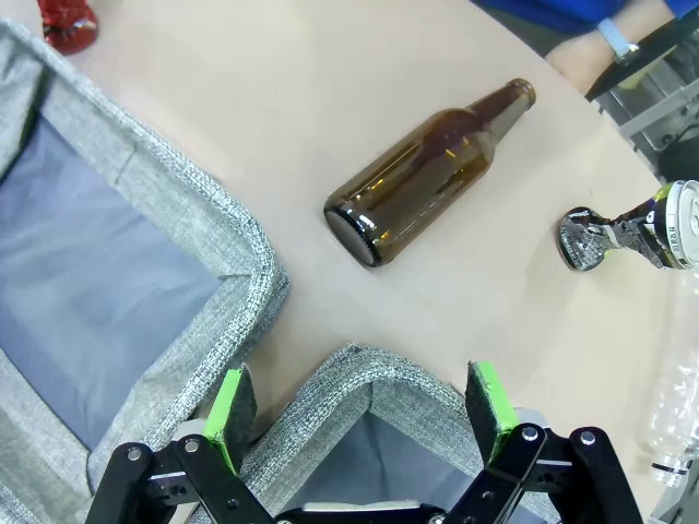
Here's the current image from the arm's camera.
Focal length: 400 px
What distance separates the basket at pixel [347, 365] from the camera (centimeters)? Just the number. 17.8
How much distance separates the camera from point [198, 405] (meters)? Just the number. 0.146
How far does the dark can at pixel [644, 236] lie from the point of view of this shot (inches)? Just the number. 8.2
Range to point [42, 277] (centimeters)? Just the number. 22.6
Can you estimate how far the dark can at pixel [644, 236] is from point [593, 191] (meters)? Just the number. 0.117
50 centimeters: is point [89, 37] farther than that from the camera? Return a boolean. false
